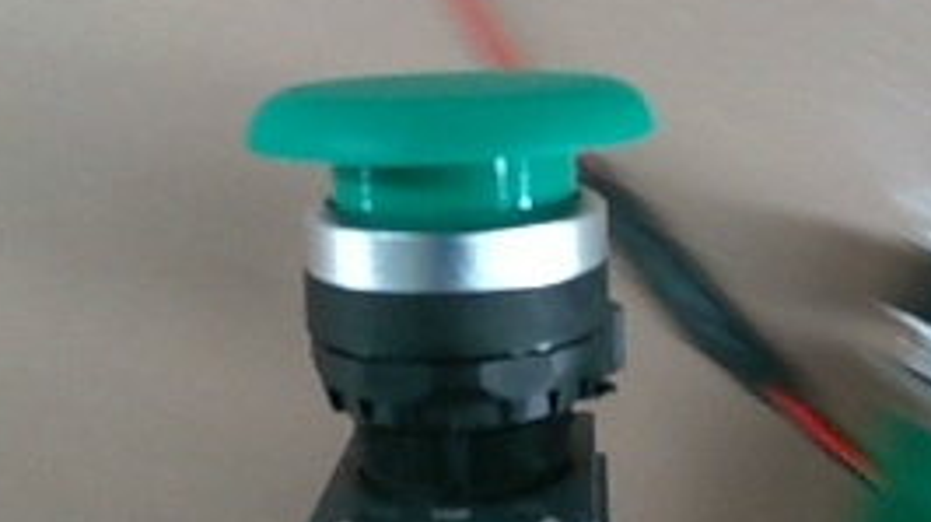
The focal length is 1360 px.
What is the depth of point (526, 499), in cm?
11.0
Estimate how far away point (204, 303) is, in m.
0.28
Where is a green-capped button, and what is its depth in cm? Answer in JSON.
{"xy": [432, 152], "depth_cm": 10.5}
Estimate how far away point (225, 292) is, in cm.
28.2
